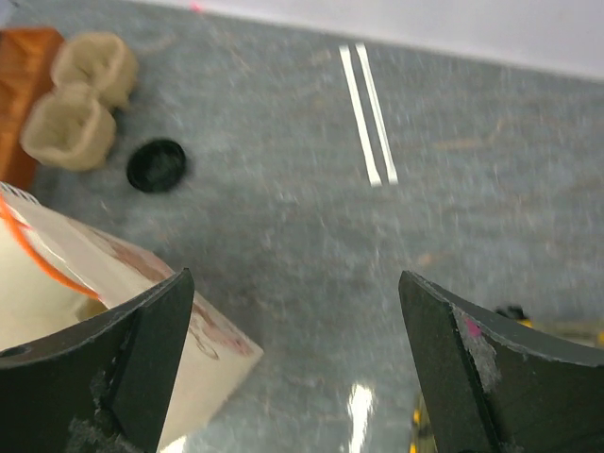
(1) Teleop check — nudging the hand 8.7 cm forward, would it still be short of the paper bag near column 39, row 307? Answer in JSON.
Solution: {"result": true}
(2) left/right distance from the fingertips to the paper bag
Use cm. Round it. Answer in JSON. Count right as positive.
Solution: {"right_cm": -28}
